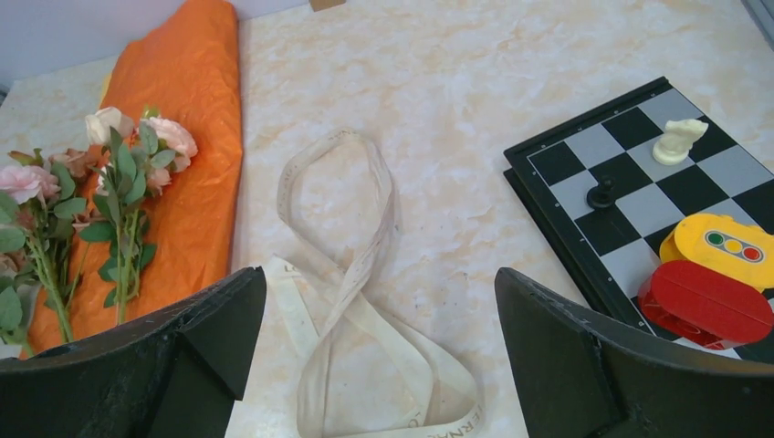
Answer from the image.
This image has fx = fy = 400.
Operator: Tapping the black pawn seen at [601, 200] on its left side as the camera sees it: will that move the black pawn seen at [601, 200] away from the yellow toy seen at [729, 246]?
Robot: no
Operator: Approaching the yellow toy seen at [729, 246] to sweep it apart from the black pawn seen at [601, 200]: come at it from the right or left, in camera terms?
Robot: left
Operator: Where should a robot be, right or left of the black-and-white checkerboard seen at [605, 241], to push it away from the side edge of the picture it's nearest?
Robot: right
